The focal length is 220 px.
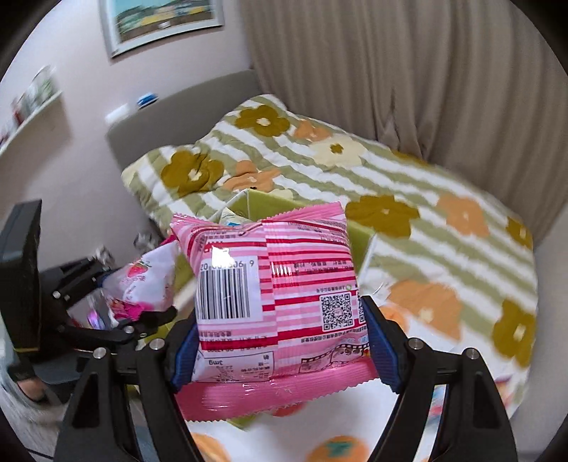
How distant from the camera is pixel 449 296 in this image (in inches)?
20.28

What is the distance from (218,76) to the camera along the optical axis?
41.30 inches

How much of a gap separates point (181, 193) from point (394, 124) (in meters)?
1.153

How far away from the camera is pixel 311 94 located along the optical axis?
120.5cm

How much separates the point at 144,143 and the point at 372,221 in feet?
3.782

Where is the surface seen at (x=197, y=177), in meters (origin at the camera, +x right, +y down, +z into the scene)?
(-0.383, -0.290, 0.882)

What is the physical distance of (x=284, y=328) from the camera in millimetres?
78

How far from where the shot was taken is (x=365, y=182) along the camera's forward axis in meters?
0.872

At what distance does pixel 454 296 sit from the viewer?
1.672 feet

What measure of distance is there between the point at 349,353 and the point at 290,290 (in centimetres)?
4.0

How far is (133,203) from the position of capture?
1.061 m

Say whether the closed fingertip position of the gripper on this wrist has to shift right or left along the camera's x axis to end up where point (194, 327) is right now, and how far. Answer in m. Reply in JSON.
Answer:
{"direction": "left", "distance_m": 0.039}

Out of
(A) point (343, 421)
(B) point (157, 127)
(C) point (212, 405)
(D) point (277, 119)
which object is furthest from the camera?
(D) point (277, 119)

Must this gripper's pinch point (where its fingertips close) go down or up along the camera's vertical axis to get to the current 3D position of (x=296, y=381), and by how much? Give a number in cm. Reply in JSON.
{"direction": "down", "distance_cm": 2.3}

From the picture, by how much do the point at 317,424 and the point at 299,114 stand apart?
1.627m

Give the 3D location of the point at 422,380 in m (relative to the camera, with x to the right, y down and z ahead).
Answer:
(0.045, 0.045, 0.050)

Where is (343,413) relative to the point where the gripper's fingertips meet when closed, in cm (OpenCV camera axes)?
(8.9, 22.3, 11.8)

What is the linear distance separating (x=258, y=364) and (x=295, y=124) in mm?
1290

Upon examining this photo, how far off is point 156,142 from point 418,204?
129.7 centimetres

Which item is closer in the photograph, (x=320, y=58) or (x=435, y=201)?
(x=435, y=201)

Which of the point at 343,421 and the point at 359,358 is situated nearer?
the point at 359,358

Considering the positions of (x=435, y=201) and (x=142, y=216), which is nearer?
(x=435, y=201)

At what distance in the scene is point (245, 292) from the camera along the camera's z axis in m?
0.079

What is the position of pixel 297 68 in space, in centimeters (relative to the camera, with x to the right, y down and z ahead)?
(8.3, -112.1, 107.1)

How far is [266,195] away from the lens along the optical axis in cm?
38.0

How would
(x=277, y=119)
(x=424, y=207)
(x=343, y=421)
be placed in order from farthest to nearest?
1. (x=277, y=119)
2. (x=424, y=207)
3. (x=343, y=421)

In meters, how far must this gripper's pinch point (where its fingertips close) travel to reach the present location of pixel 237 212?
0.286
